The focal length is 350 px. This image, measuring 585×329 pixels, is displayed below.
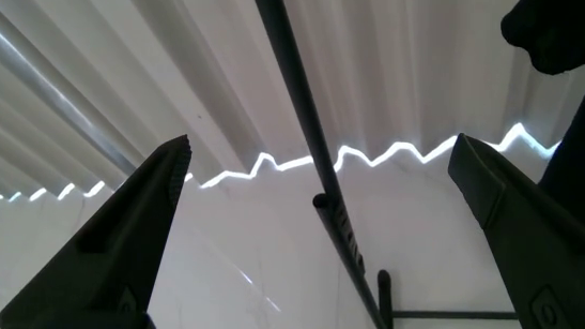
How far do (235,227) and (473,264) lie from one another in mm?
827

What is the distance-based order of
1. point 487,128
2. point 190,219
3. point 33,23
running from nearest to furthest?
point 33,23, point 487,128, point 190,219

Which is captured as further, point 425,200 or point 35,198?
point 35,198

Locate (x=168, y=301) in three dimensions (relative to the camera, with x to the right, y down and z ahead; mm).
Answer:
(-446, 492, 1265)

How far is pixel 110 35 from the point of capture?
35.30 inches

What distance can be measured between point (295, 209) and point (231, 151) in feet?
1.06

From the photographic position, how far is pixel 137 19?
84.9 cm

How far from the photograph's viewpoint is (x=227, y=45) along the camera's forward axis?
36.96 inches

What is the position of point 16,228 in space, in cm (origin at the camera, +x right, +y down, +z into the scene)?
(-130.7, 30.4, 164.9)

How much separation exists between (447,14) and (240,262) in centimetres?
101.5

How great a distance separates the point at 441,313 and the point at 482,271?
7.13 inches

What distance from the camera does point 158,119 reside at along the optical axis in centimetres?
115.4

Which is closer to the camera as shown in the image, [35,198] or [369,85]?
[369,85]

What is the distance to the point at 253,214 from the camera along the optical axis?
53.82 inches

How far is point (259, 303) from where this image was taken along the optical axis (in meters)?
1.17

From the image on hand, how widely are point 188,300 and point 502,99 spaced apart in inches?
47.86

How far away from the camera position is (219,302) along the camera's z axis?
1212mm

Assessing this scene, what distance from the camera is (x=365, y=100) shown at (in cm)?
104.3

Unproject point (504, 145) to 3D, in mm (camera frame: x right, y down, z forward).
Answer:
(709, -65, 1160)

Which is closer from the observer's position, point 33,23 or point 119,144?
point 33,23

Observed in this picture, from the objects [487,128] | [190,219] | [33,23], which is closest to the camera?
[33,23]

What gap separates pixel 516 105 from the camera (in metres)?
1.03

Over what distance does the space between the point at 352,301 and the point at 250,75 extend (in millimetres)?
762
